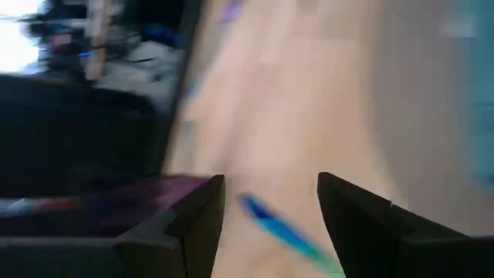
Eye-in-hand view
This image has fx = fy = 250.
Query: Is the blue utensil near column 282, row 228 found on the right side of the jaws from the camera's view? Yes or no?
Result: yes
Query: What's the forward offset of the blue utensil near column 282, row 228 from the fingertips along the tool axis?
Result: 11.3 cm
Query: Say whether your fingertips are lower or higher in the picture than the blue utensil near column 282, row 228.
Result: higher
